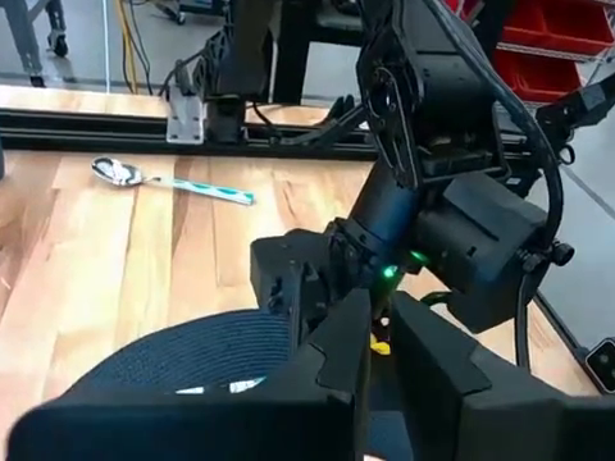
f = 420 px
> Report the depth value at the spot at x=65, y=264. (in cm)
Close to 44.7 cm.
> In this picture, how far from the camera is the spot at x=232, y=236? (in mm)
Roughly 515 mm.
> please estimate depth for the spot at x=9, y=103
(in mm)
The depth is 658 mm.
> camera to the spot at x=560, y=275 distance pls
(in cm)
It's about 184.2 cm away.
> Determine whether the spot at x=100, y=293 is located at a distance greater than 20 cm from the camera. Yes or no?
Yes.
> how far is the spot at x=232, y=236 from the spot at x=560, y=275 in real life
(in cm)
roughly 185.4 cm
